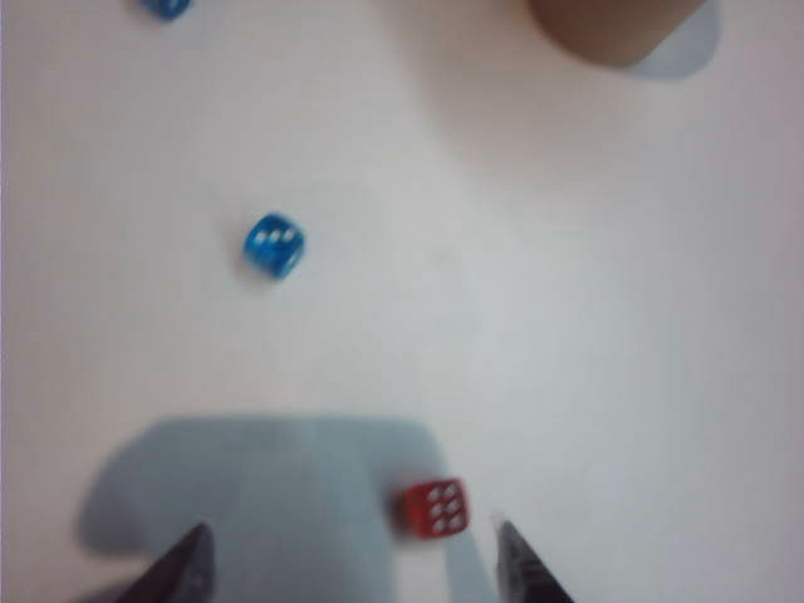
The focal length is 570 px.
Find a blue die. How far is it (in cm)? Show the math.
Location: (274, 241)
Opposite edges: (259, 266), (292, 222)
Size in pixels = √((292 − 259)² + (266 − 222)²) = 55 px
Actual size ≈ 1.4 cm
Depth = focal length × actual size / size in pixels = 570 × 1.4 / 55 = 14.5 cm
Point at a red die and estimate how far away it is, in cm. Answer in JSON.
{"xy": [434, 505], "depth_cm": 13.2}
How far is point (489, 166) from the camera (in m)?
0.176
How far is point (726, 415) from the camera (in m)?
0.170
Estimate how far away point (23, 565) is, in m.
0.118
